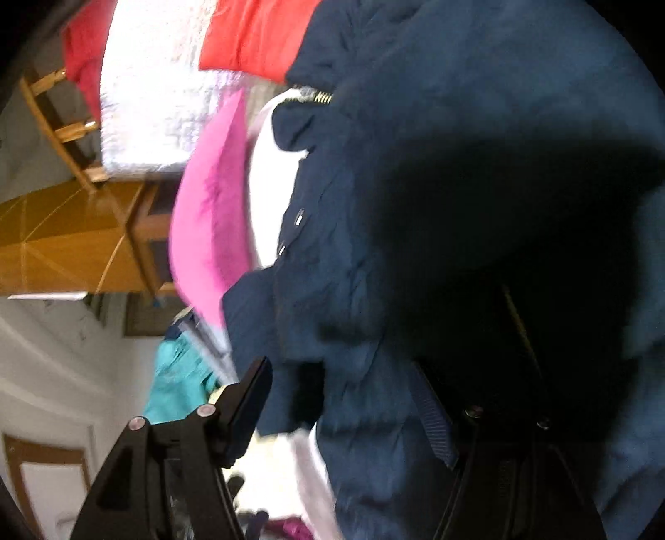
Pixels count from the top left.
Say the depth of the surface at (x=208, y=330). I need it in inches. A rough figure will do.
roughly 24 in
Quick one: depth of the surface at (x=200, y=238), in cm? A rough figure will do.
roughly 32 cm
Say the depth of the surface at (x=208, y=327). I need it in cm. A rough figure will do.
roughly 60 cm
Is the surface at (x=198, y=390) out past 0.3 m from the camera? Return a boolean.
true
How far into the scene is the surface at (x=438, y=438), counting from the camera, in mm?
roughly 72 mm
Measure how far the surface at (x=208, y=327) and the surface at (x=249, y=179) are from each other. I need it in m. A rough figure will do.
roughly 0.42 m
